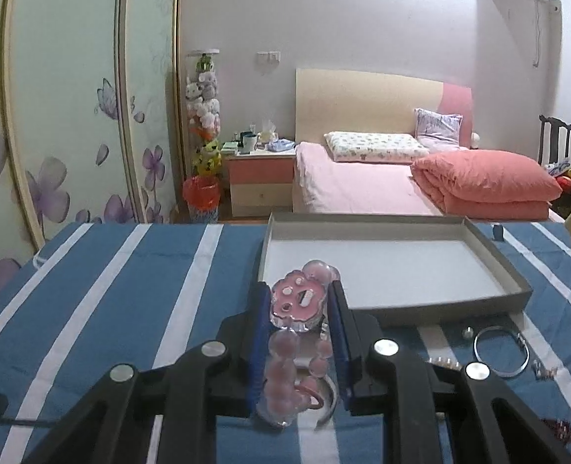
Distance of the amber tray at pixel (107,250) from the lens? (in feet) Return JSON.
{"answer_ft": null}
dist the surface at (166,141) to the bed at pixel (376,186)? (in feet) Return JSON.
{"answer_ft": 4.6}
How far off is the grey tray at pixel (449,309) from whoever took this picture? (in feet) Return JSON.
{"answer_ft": 0.9}
